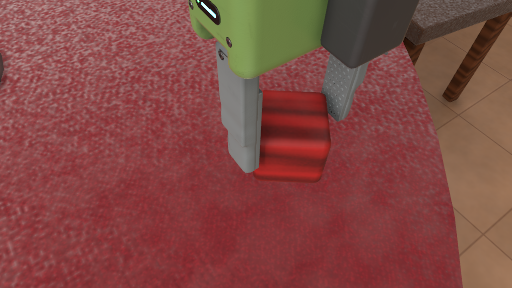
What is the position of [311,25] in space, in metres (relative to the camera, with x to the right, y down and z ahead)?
(0.023, -0.048, 0.149)

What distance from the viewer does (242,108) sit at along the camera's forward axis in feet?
0.601

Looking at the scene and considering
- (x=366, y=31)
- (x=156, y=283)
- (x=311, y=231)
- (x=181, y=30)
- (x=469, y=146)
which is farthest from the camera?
(x=469, y=146)

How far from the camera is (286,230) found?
1.242 ft

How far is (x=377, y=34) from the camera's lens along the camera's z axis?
0.143 m

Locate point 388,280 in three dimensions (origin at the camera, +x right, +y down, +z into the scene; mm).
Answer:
(126, 130, 350)

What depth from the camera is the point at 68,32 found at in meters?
0.569

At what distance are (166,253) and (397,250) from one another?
0.755ft

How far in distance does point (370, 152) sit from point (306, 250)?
150mm

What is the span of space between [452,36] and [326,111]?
1.939 metres

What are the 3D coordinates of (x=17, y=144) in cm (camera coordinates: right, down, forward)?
(-28.5, 0.1, 43.8)

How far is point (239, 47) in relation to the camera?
139 millimetres

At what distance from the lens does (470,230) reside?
1222 mm

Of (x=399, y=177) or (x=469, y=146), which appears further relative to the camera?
(x=469, y=146)

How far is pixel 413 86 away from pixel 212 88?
0.279 meters

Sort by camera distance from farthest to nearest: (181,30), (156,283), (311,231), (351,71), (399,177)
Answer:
(181,30) → (399,177) → (311,231) → (156,283) → (351,71)

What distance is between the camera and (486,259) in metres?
1.164

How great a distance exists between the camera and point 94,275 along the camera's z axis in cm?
34.8

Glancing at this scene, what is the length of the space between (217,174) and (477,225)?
3.804ft

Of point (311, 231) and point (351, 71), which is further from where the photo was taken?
point (311, 231)

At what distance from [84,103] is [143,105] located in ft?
0.253

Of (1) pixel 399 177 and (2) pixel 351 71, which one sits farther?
(1) pixel 399 177

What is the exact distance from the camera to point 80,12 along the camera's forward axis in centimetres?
60.1
